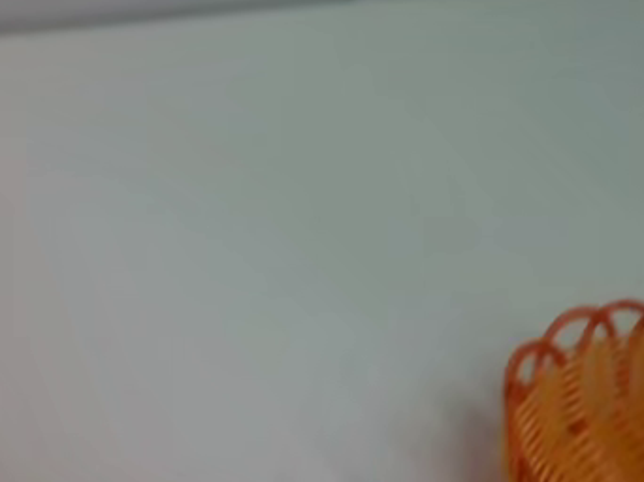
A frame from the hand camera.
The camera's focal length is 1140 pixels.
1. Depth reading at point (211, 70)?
Approximately 49.5 cm
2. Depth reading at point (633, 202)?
Approximately 55.2 cm
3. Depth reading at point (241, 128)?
Approximately 47.0 cm
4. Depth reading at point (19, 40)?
Approximately 45.8 cm
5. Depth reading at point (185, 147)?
Approximately 44.4 cm
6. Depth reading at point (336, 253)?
Approximately 42.8 cm
